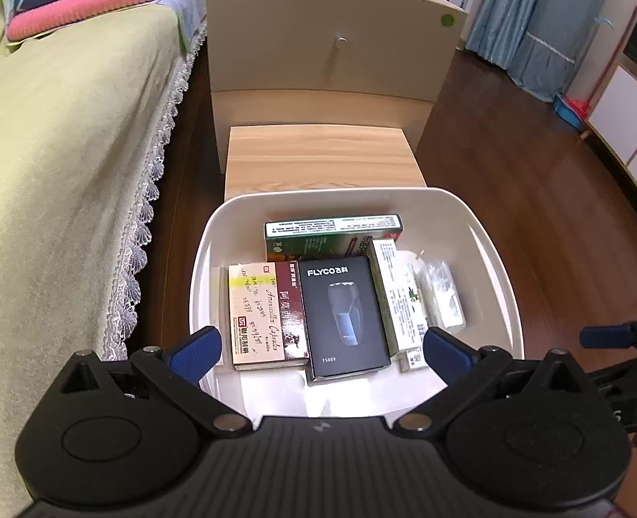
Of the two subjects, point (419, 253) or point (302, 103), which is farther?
point (302, 103)

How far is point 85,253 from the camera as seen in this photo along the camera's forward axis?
0.935 ft

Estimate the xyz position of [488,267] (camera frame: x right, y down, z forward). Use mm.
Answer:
(174, 9, 294)

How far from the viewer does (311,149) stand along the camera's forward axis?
486mm

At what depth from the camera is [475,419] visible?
0.06 meters

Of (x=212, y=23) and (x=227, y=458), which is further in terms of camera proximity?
(x=212, y=23)

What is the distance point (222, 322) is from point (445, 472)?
0.895 feet

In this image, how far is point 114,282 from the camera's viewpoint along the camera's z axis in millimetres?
353

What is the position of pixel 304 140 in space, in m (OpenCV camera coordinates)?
(-0.024, -0.193, 0.494)

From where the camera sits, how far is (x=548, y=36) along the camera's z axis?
115.9 centimetres

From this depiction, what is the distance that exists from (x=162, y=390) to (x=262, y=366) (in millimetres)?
235

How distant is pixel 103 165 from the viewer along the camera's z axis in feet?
1.03

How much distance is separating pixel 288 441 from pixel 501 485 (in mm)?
41

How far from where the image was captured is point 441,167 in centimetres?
85.5

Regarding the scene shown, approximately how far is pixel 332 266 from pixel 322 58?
1.045 ft

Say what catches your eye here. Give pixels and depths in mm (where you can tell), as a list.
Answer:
- white plastic bin (497,268): 287 mm
- black FLYCO box (344,313): 312 mm
- green cover (69,170): 241 mm
- green box (331,233): 308 mm
- clear packet (442,293)
- small wooden table (318,158): 478 mm

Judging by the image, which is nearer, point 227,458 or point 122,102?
point 227,458

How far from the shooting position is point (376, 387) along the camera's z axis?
0.32 m
